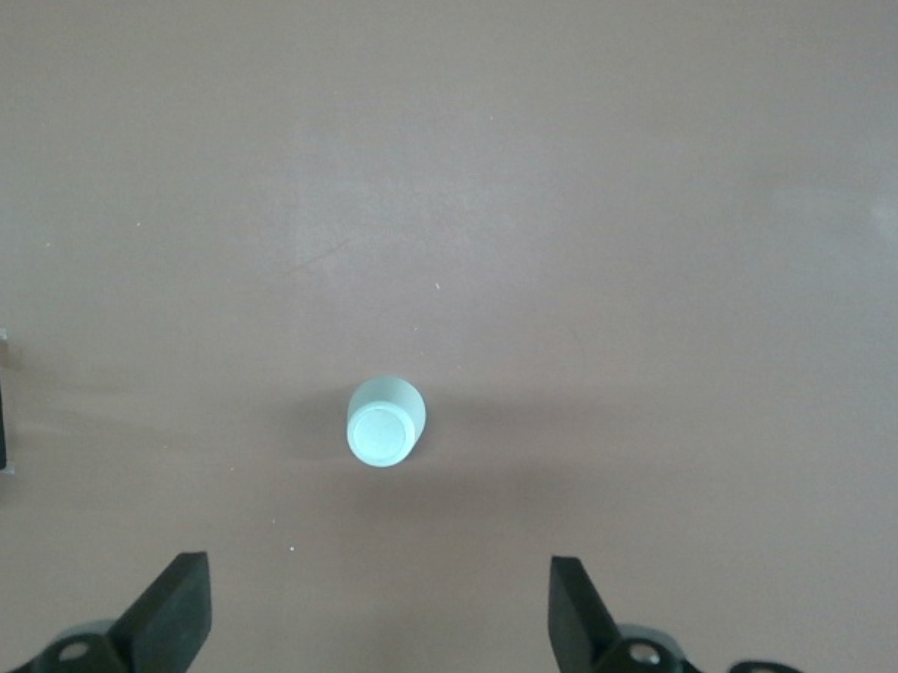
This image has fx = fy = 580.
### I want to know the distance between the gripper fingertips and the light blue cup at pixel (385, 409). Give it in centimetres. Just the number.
31.4

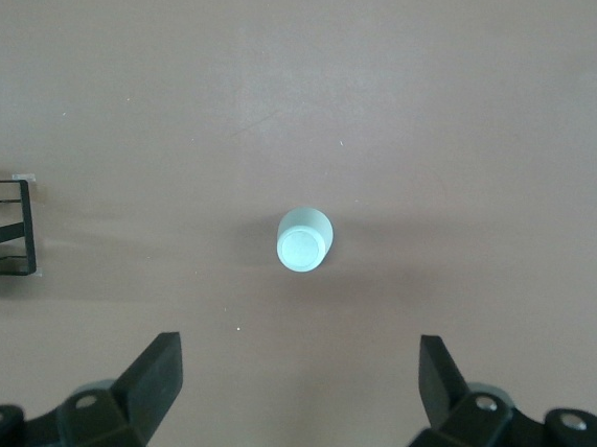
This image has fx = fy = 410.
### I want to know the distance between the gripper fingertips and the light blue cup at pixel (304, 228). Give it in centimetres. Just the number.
31.1

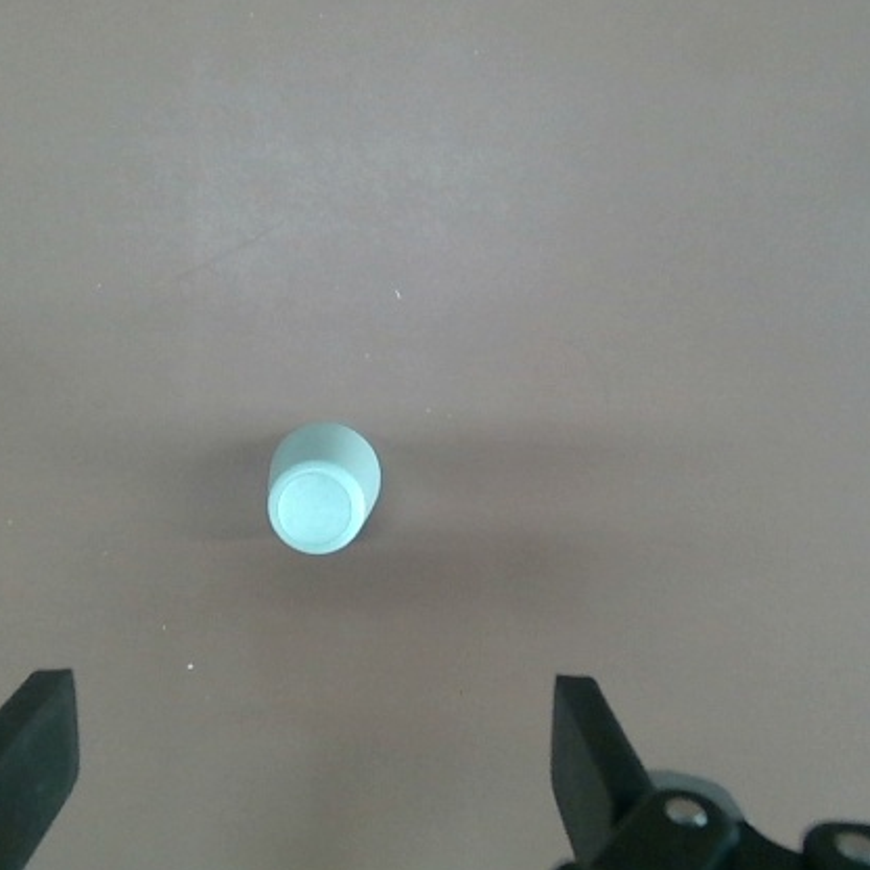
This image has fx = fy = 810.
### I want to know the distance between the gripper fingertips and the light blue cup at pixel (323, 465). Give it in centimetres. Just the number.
30.9

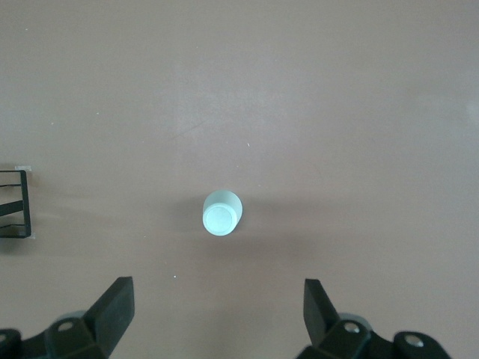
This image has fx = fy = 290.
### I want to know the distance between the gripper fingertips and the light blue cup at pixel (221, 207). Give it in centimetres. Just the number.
31.2

